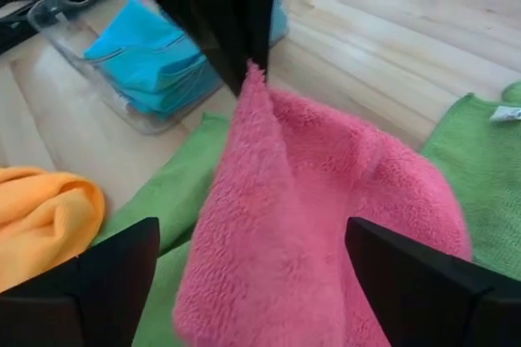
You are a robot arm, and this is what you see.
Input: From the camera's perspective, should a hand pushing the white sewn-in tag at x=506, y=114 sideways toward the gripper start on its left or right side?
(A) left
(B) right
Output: B
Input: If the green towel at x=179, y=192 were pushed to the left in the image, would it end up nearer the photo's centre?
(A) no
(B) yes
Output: A
